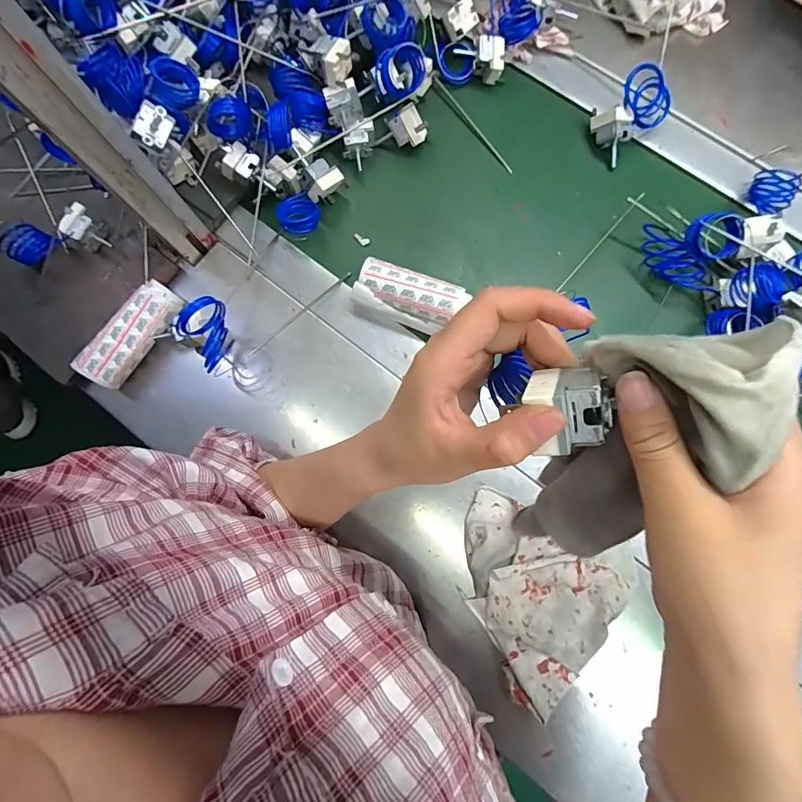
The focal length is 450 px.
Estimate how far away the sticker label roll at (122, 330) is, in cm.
46.8
